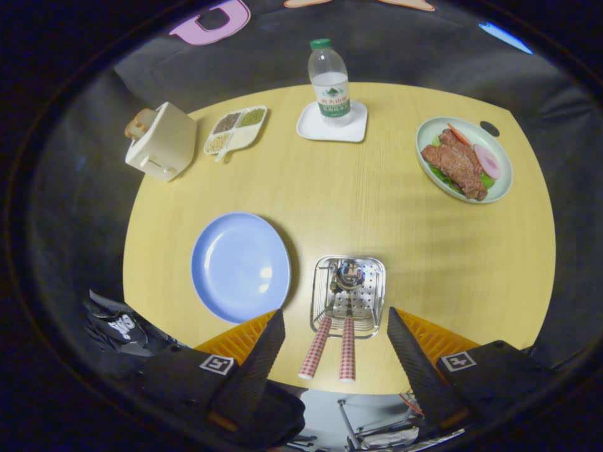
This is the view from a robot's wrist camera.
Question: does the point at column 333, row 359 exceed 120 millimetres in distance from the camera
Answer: yes

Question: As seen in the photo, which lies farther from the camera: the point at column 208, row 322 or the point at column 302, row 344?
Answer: the point at column 208, row 322

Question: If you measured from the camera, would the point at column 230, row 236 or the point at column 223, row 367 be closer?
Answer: the point at column 223, row 367

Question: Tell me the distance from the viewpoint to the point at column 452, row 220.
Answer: about 270 millimetres

